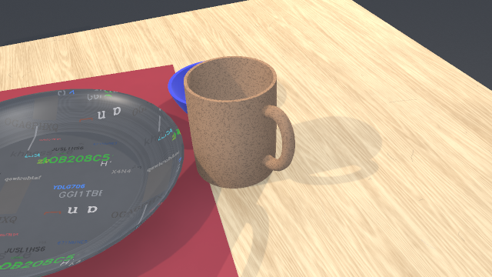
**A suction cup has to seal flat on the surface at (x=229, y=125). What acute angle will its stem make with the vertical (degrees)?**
90

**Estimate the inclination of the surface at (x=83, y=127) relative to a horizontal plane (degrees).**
27

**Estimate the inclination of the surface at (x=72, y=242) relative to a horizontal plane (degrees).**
0

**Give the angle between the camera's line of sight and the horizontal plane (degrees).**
36

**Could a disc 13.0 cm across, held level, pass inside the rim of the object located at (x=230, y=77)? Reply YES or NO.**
NO

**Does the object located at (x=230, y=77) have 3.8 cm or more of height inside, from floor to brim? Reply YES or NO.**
YES

